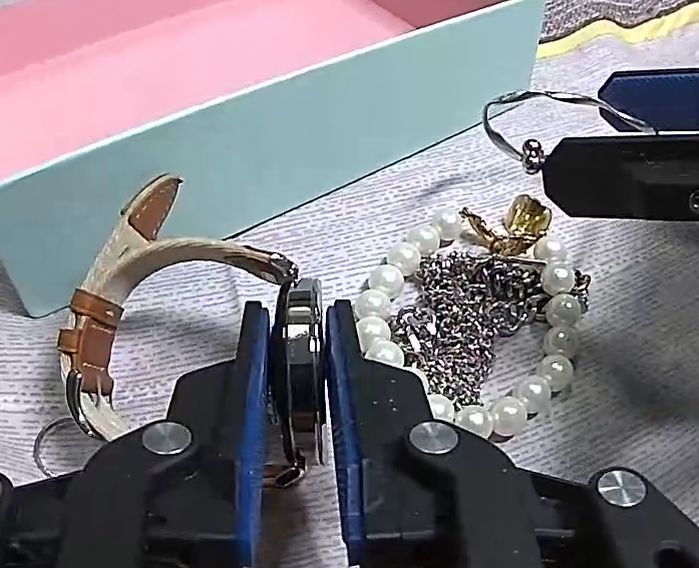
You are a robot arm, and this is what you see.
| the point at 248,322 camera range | 0.115 m |
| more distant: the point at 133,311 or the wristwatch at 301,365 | the point at 133,311 |
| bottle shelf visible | no |
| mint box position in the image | 256,154 |
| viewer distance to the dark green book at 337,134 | no dark green book in view |
